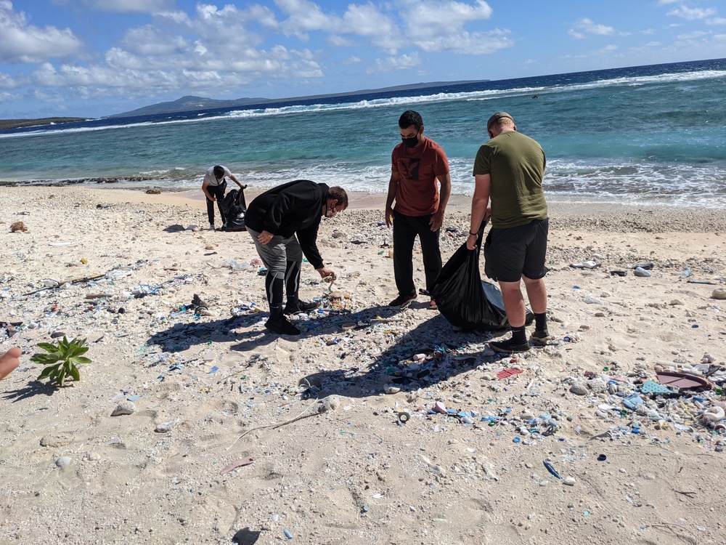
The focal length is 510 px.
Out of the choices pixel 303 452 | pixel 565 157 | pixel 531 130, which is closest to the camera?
pixel 303 452

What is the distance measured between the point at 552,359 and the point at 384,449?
1463mm

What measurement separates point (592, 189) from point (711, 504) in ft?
28.0

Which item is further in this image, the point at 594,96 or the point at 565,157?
the point at 594,96

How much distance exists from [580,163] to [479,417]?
10.9 meters

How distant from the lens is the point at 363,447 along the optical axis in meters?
2.77

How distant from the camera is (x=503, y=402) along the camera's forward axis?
309cm

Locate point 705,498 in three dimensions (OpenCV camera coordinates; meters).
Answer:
(1.53, 1.01, 2.29)

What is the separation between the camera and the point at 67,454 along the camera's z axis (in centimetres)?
283

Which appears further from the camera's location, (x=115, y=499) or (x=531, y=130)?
(x=531, y=130)

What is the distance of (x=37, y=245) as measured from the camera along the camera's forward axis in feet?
22.7

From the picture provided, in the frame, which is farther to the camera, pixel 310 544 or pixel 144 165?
pixel 144 165

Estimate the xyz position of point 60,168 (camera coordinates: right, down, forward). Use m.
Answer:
(-12.84, -4.39, 21.78)

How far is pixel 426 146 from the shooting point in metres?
4.11

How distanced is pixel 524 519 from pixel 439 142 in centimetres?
1735

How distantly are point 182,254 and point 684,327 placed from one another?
542 centimetres

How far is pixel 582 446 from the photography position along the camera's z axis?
8.80 feet

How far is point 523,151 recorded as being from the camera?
320 centimetres

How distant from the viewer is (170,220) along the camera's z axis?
359 inches

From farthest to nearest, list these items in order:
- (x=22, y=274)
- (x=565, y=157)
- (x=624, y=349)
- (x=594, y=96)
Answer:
(x=594, y=96) > (x=565, y=157) > (x=22, y=274) > (x=624, y=349)

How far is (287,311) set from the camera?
457 centimetres

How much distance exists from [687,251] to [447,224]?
309 cm

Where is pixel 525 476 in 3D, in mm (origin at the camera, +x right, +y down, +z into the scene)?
(793, 995, 2506)
